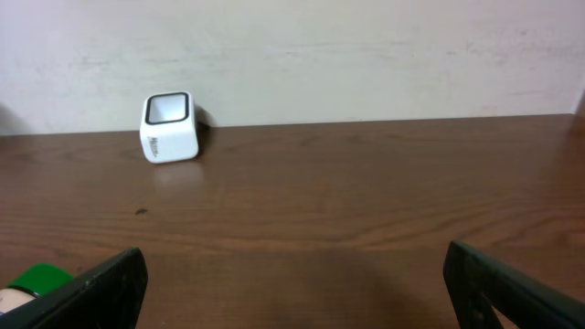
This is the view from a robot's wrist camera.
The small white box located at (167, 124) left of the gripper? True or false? true
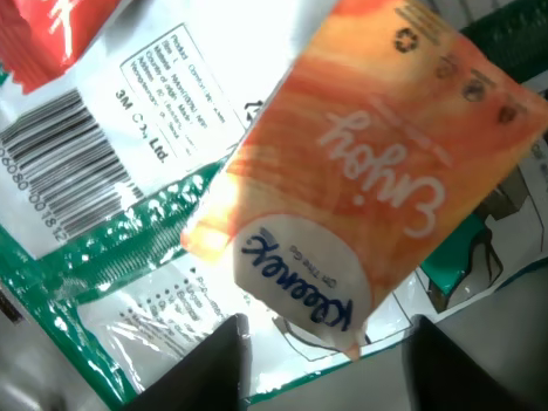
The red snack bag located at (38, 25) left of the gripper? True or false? true
